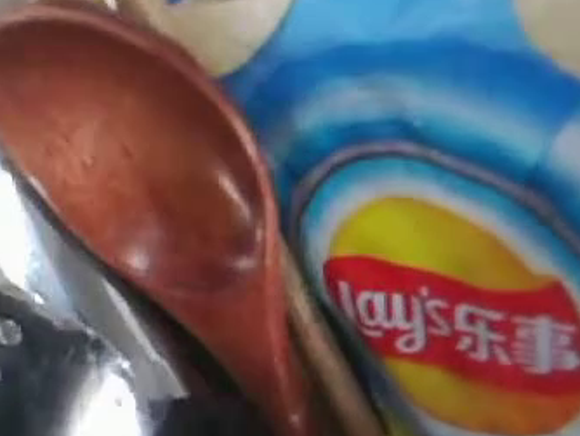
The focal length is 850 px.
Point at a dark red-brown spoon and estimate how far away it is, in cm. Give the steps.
Position in the image: (139, 160)
Endpoints: (138, 286), (265, 167)
Size in pixels = sqrt((265 - 138)^2 + (286 - 167)^2) = 174 px
Physical size: about 2.5 cm
Distance = focal length * physical size / size in pixels = 850 * 2.5 / 174 = 12.2 cm
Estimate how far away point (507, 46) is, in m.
0.09
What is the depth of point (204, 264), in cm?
11.9
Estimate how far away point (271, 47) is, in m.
0.12
